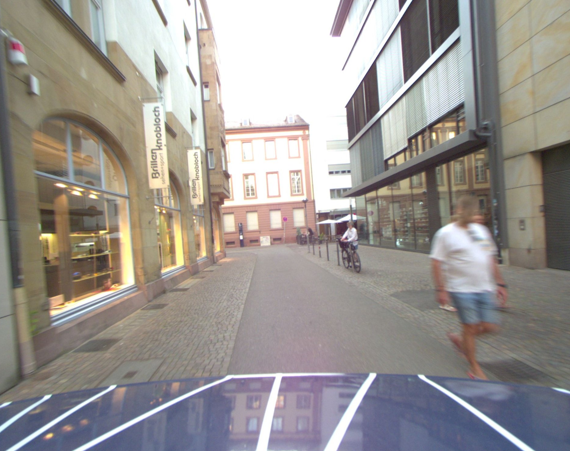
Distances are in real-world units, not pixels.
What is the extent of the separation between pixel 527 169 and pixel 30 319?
35.1 feet

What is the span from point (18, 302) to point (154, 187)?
4171mm

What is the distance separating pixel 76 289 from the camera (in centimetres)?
489

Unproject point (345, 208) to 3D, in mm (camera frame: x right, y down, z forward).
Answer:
(7051, -2000, 32883)

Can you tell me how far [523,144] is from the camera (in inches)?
296

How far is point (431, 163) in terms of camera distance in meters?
11.0

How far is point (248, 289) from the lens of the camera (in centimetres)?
812

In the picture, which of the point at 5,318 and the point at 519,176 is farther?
the point at 519,176

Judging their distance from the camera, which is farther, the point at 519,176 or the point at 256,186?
the point at 256,186

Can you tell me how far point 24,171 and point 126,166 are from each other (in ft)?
8.95

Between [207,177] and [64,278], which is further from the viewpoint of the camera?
[207,177]

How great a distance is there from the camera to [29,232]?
346 cm

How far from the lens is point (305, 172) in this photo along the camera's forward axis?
107 feet

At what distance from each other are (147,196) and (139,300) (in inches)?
104

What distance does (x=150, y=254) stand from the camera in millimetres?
6949

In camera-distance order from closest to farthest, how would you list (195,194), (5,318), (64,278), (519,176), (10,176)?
(5,318)
(10,176)
(64,278)
(519,176)
(195,194)

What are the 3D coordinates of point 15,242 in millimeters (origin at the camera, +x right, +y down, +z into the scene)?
(-3213, 205, 3219)

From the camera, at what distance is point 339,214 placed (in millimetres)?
32991

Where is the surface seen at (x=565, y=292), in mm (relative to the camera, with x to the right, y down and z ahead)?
(5845, 1413, 5848)

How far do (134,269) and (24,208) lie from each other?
3.10 metres

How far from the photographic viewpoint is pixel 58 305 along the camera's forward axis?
4479 millimetres

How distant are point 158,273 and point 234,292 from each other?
6.89ft

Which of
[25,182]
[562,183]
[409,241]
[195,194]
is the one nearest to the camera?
[25,182]
